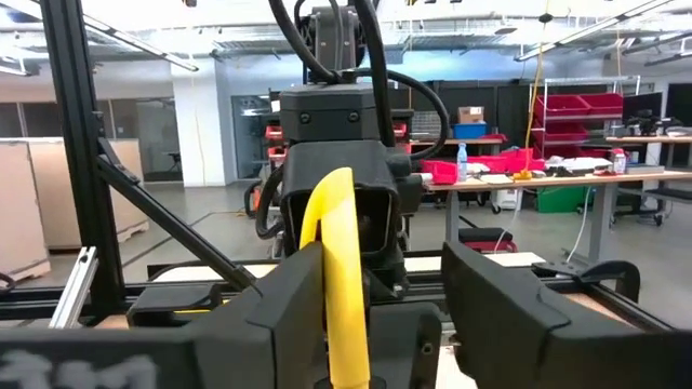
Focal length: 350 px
Comparing how far point (x=555, y=108) and point (x=49, y=165) are from the camera, the nearer is point (x=49, y=165).
The depth of point (x=444, y=76) is 4.9 meters.
Relative to the camera, point (x=627, y=124) sits at a depth of 3.6 meters.
Point (x=124, y=112) appears at a camera distance of 5.0 meters.
The camera is separated from point (x=527, y=184) by 2.2 meters.
In camera coordinates, point (x=41, y=160) has a depth of 3.1 meters.
